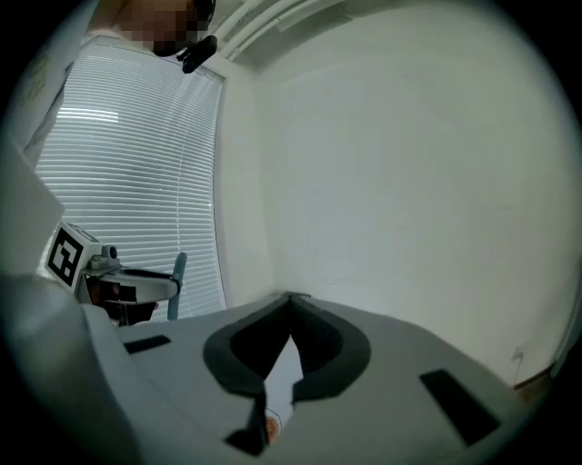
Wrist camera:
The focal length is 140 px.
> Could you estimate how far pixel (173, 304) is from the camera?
The depth of pixel (173, 304) is 14.0 centimetres.
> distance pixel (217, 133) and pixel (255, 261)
The vector from pixel (217, 133) to pixel (255, 261) has a length of 73.8 centimetres.
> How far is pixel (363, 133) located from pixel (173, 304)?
The straight-line distance between pixel (363, 133) and pixel (173, 304) is 73.6 centimetres.
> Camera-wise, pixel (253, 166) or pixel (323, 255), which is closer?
Checking pixel (253, 166) against pixel (323, 255), the one with less depth is pixel (323, 255).
